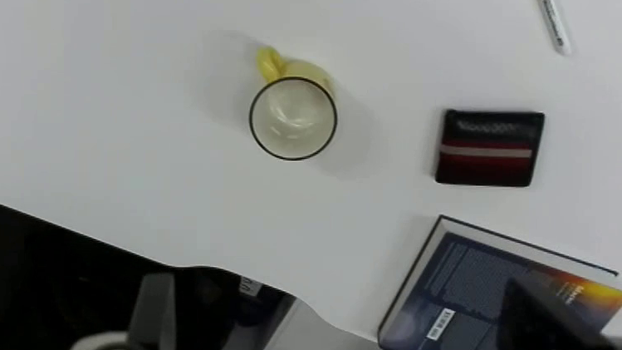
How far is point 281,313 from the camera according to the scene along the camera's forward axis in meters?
1.13

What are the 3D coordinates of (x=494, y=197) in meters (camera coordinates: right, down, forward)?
(0.224, 0.030, 0.794)

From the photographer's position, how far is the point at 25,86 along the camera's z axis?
770 mm

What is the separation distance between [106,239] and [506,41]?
0.58 meters

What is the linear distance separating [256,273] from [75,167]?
296 mm

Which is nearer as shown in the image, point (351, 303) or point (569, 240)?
point (569, 240)

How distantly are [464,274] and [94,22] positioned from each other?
21.84 inches

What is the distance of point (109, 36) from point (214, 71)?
5.35 inches

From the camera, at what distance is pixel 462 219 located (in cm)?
81.1

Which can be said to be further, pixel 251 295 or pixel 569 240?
pixel 251 295

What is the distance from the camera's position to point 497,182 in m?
0.76

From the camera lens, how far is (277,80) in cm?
65.8

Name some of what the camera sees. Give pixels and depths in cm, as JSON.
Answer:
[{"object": "mug", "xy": [294, 120], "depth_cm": 75.4}]

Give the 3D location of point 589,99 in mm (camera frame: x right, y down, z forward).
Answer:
(304, -81, 736)

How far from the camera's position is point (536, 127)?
73.5 centimetres

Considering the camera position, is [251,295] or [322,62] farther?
[251,295]

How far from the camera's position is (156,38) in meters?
0.73

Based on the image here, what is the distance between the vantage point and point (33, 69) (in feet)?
2.49
